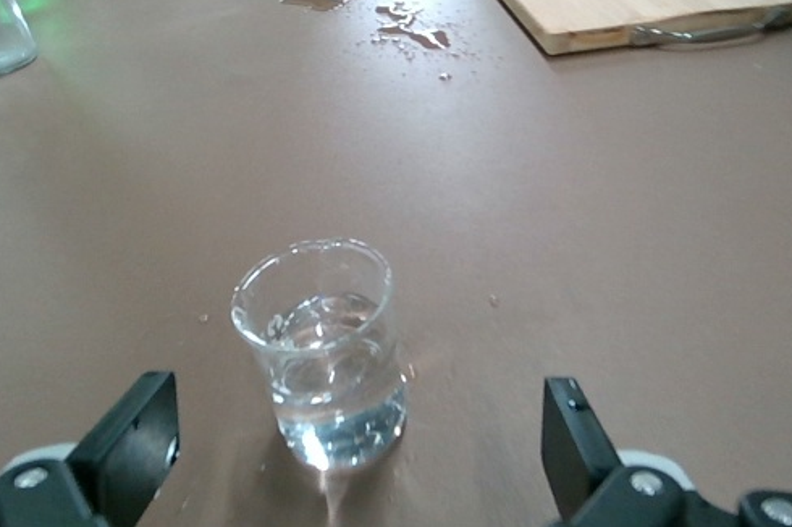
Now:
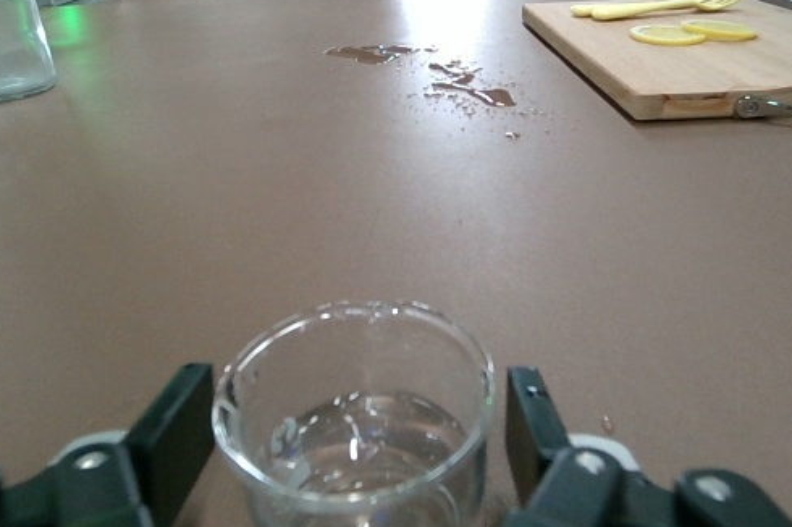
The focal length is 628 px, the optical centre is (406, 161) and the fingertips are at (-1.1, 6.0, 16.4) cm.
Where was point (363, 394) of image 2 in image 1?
[320, 297]
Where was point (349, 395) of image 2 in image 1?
[312, 298]
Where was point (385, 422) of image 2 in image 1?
[334, 313]
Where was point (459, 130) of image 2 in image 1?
[401, 75]
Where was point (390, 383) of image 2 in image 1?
[335, 289]
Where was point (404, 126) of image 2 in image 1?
[354, 75]
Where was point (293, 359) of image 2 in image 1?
[275, 280]
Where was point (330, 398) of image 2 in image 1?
[300, 301]
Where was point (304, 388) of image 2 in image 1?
[284, 297]
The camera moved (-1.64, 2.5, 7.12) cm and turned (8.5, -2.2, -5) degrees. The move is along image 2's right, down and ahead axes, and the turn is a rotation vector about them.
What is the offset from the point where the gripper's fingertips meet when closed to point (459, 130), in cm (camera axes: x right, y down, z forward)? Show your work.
Same point in image 1: (401, 75)
Lens distortion: small
With the camera's turn undone = (401, 75) rotated by (-8.5, 2.2, 5) degrees = (428, 170)
Disparity in y = 170 - 130 = 40 px
Pixels from centre = 170 - 161 = 9 px
Depth = (focal length * move down - pixels from centre * move ahead) / disparity = (628 * 2.5 - 9 * 7.12) / 40 = (1570 - 64.08) / 40 = 1505.92 / 40 = 37.6 cm
Right of the camera = (x - centre x) * depth / focal length = (459 - 406) * 37.6 / 628 = 3.2 cm
Down from the camera = (y - centre y) * depth / focal length = (130 - 161) * 37.6 / 628 = -1.9 cm
Offset = (right, down, depth) - fingertips = (3.2, -1.9, 37.6) - (-1.1, 6.0, 16.4) = (4.3, -7.9, 21.2) cm
Between the fingers? no
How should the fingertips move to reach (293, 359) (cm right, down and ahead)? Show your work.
Same point in image 1: (275, 280)
Lens distortion: small, but the shift is too small to rely on once the turn is undone
Depth by eye: about 16.8 cm
Right of the camera = (x - centre x) * depth / focal length = (293 - 406) * 16.8 / 628 = -3.0 cm
Down from the camera = (y - centre y) * depth / focal length = (359 - 161) * 16.8 / 628 = 5.3 cm
Offset = (right, down, depth) - fingertips = (-3.0, 5.3, 16.8) - (-1.1, 6.0, 16.4) = (-1.9, -0.7, 0.4) cm
Between the fingers? maybe
